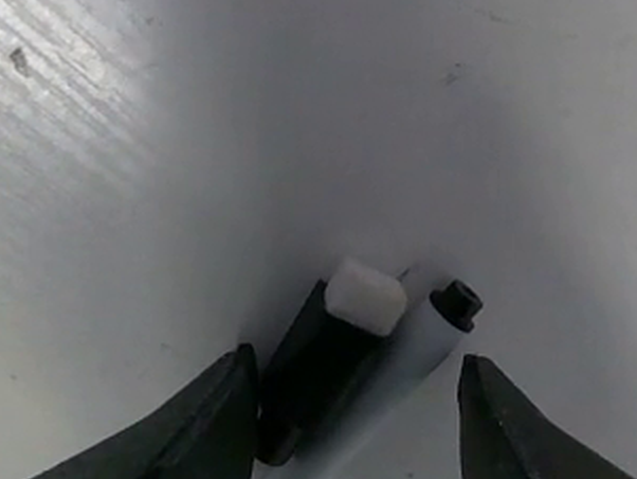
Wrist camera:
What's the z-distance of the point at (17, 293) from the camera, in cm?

That's 14.6cm.

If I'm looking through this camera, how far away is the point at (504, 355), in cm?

Maybe 15.4cm.

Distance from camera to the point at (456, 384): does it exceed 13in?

no

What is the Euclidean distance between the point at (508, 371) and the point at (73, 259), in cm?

Close to 8.2cm.

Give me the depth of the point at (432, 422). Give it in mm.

160mm.

